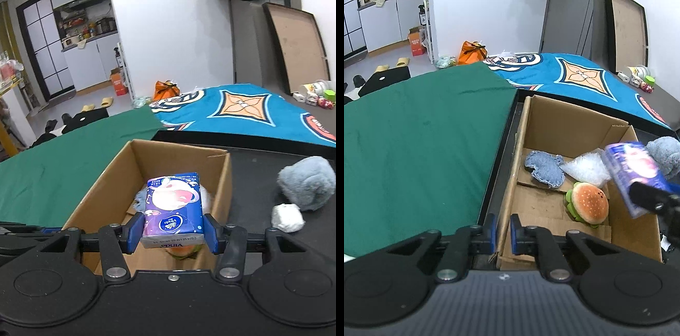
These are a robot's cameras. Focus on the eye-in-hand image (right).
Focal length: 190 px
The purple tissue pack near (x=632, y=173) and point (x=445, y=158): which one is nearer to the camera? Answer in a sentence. Of the two, the purple tissue pack near (x=632, y=173) and point (x=445, y=158), the one nearest the camera is the purple tissue pack near (x=632, y=173).
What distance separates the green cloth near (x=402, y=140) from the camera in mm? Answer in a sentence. The picture puts the green cloth near (x=402, y=140) at a depth of 294 mm.
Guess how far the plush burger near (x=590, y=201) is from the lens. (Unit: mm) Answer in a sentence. Along the camera's viewing axis, the plush burger near (x=590, y=201) is 206 mm out.
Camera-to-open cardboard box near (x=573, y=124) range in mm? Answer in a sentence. The open cardboard box near (x=573, y=124) appears at a camera distance of 233 mm.
